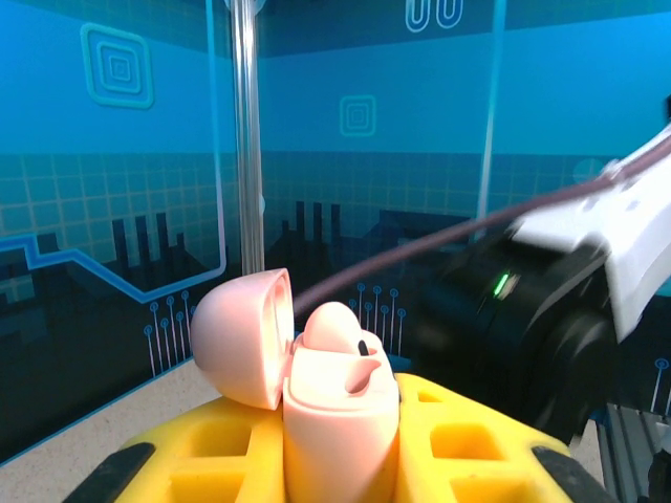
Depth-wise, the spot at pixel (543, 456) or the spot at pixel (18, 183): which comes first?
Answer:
The spot at pixel (543, 456).
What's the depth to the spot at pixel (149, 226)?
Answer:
Approx. 72.5 cm.
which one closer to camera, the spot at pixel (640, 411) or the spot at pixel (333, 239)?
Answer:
The spot at pixel (640, 411).
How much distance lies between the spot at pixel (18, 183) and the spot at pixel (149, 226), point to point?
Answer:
Approx. 21.2 cm.
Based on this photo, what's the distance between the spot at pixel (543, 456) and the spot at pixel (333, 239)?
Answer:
Approx. 80.6 cm.
